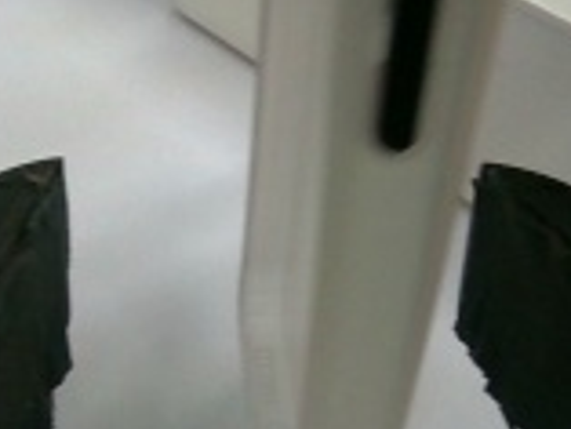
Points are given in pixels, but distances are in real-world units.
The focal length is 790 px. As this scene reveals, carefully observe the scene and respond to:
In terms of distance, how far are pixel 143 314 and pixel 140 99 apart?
12.6 centimetres

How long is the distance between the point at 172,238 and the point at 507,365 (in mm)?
208

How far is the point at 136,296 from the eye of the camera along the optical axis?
0.887ft

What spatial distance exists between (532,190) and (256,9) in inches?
11.50

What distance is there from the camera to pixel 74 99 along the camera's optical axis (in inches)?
13.53

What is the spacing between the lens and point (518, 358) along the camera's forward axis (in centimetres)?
9.6

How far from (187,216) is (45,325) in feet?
0.707

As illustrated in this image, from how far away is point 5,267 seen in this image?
0.254 feet

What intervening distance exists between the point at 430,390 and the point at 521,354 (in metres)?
0.182

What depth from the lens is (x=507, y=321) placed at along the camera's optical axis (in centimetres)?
9.8

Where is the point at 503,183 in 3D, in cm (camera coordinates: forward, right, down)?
(10.2, 2.7, -0.4)

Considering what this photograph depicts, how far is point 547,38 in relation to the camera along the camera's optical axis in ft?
0.941

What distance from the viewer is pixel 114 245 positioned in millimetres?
285

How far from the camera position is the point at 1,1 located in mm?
390

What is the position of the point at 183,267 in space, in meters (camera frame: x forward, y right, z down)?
(0.286, -0.038, 0.019)

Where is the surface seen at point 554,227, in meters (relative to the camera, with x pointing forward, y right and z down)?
(0.092, 0.030, 0.001)

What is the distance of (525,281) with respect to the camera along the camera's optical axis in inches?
3.71
